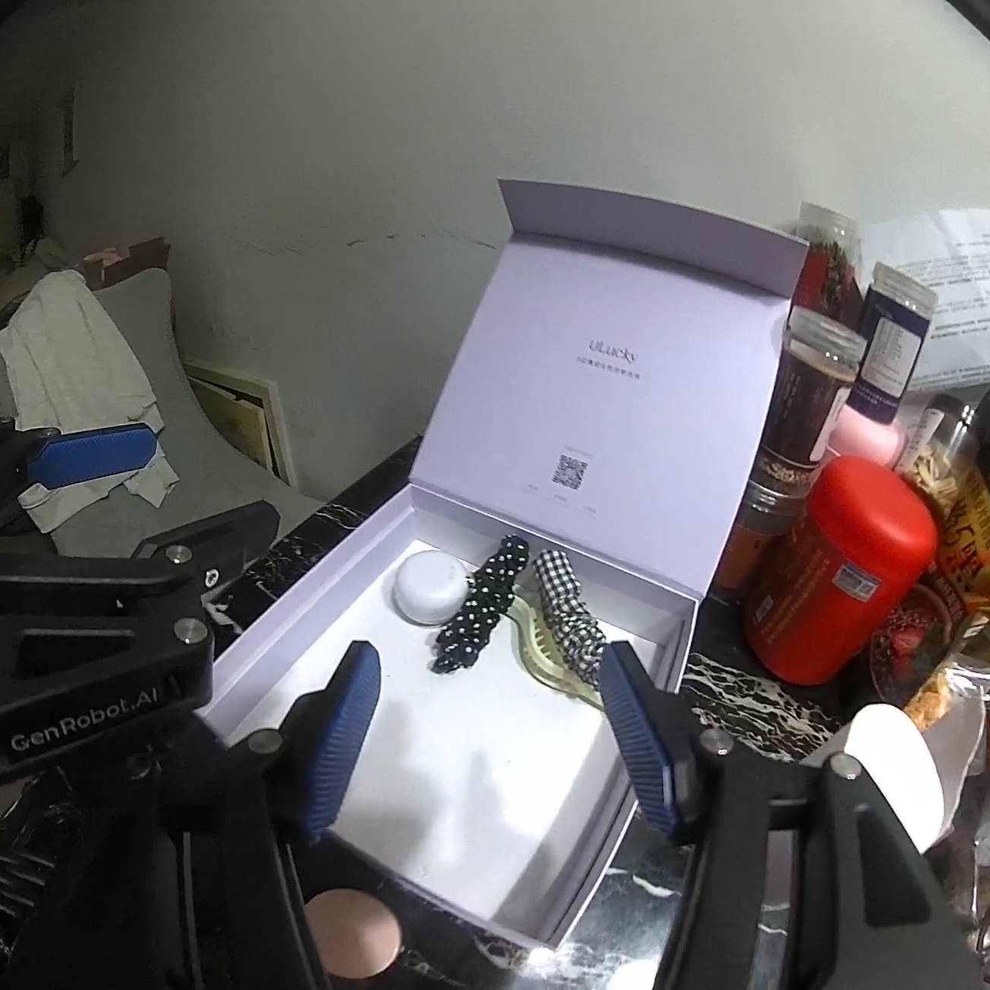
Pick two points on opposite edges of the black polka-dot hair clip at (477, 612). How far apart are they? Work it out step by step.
Physical size ≈ 9.8 cm
Edge pixels: (446, 672), (517, 538)
Apparent size = √((517 - 446)² + (672 - 538)²) = 152 px
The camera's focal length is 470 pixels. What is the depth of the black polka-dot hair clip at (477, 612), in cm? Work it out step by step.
Distance from the camera = focal length · physical size / apparent size = 470 · 9.8 / 152 = 30.3 cm
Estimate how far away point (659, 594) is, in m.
0.285
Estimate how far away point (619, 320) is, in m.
0.294
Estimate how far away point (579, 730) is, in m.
0.263
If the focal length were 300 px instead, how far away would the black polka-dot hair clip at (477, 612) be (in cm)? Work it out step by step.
Distance from the camera = focal length · physical size / apparent size = 300 · 9.8 / 152 = 19.3 cm
